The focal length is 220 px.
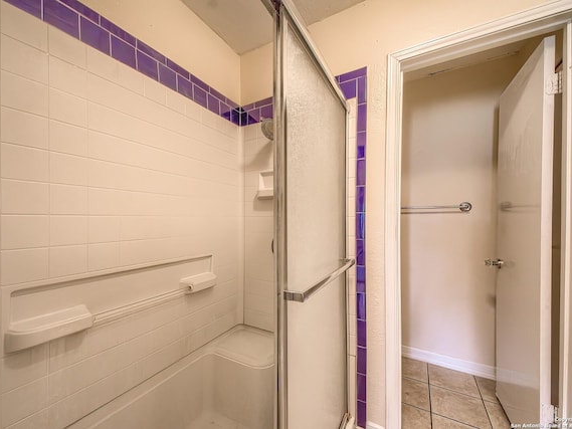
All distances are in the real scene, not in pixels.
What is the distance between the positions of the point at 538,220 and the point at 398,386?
95cm

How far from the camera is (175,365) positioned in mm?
1070

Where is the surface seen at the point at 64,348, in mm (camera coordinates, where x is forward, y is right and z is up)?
(728, -761, -458)

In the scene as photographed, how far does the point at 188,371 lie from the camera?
1092 millimetres

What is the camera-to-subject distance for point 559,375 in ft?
2.94

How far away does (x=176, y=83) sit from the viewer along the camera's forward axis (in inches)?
42.5

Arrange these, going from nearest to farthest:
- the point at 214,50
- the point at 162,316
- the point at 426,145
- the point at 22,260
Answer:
1. the point at 22,260
2. the point at 162,316
3. the point at 214,50
4. the point at 426,145

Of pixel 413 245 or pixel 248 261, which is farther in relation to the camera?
pixel 413 245

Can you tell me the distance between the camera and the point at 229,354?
3.96ft

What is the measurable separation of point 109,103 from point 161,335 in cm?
102

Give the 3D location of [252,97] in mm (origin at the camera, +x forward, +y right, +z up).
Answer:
(1440, -221, 756)

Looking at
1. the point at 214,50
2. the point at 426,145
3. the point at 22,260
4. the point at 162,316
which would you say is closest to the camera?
the point at 22,260

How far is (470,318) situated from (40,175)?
96.5 inches

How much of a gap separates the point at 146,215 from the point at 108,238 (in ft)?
0.56

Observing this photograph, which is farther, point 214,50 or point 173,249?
point 214,50

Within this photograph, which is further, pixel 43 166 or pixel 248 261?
pixel 248 261

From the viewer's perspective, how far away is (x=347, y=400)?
1.13 meters

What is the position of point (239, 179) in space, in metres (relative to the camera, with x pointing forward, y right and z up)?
(1.46, -0.31, 0.23)

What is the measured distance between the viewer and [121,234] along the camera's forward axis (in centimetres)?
89

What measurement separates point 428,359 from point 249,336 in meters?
1.41

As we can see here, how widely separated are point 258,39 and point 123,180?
1134 mm

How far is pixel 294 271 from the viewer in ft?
2.16

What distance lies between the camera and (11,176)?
62 centimetres
